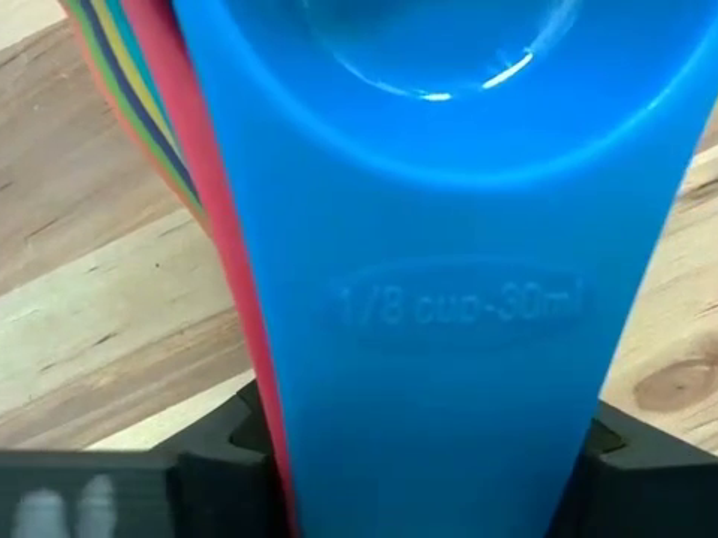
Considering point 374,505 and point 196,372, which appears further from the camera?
point 196,372

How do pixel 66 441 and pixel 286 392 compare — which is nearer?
pixel 286 392

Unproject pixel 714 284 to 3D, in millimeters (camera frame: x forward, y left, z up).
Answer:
(137, -102, -5)

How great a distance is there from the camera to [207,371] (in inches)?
4.93

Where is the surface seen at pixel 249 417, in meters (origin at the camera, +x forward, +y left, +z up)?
(0.066, 0.015, -0.020)

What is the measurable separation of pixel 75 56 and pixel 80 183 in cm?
2.7

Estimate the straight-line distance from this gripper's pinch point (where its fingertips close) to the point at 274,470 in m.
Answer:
0.05

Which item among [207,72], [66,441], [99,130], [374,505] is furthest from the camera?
[66,441]

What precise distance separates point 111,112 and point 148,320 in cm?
4.9

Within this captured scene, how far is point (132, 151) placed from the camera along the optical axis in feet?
0.35

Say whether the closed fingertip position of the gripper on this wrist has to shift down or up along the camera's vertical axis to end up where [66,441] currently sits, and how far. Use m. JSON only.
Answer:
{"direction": "down", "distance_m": 0.026}

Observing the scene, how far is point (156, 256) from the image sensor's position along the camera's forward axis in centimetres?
11.5

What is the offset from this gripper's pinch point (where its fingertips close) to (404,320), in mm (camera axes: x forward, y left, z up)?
(-61, 6, 15)

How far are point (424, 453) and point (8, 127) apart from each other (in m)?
0.11

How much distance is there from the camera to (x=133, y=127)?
0.340 ft

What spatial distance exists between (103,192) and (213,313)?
0.123 ft

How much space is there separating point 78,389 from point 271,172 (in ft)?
0.36

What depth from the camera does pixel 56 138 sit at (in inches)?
4.14

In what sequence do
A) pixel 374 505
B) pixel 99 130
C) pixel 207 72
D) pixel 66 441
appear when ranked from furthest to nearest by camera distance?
pixel 66 441 → pixel 99 130 → pixel 374 505 → pixel 207 72

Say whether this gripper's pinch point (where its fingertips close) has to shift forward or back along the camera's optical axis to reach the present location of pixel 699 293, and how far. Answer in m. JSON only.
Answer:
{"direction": "forward", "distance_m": 0.028}

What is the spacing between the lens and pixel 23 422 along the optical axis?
0.12m

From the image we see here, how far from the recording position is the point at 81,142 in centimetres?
10.6

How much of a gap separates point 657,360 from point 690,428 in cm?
3.0

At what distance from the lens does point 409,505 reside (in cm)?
6.2

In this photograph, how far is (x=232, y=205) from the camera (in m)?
0.04

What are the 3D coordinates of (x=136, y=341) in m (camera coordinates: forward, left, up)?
(0.121, 0.056, -0.018)

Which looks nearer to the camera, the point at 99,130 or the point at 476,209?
the point at 476,209
